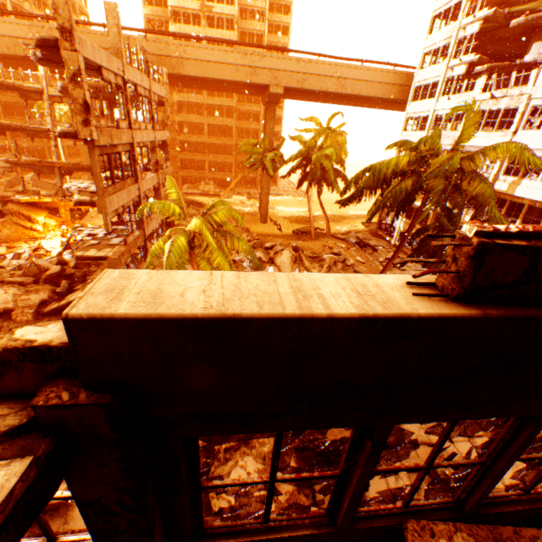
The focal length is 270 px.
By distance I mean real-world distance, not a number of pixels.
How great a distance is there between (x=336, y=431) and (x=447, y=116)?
14.6m

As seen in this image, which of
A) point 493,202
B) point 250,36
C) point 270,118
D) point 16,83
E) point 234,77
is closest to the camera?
point 493,202

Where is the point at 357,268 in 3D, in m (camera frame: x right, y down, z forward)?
(7.55, -0.18, 23.58)

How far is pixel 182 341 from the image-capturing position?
1.26 m

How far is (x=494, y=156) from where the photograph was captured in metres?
11.3

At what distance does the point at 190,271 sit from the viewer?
1.57 meters

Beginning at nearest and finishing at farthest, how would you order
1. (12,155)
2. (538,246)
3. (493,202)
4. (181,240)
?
(538,246) → (181,240) → (493,202) → (12,155)

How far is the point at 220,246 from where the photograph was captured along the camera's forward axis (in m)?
11.1

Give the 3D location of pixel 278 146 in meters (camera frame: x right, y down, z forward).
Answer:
(0.85, -14.68, 32.06)

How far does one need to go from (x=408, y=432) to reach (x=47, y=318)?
61.7 ft

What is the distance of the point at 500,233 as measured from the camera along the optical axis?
1.41m

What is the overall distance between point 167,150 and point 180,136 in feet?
87.8

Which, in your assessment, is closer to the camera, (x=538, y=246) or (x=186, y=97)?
(x=538, y=246)

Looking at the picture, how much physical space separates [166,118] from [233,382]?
2965 cm

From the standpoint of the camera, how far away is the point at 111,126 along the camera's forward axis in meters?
21.0

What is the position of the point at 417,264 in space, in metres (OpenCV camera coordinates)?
(15.66, -0.68, 29.05)

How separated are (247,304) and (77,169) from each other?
104 ft

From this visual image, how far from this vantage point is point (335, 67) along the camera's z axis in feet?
102

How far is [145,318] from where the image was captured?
1.18 m

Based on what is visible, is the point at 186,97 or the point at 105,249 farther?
the point at 186,97

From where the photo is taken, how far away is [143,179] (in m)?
18.4

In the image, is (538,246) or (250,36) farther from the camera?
(250,36)

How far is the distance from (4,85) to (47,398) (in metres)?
33.6
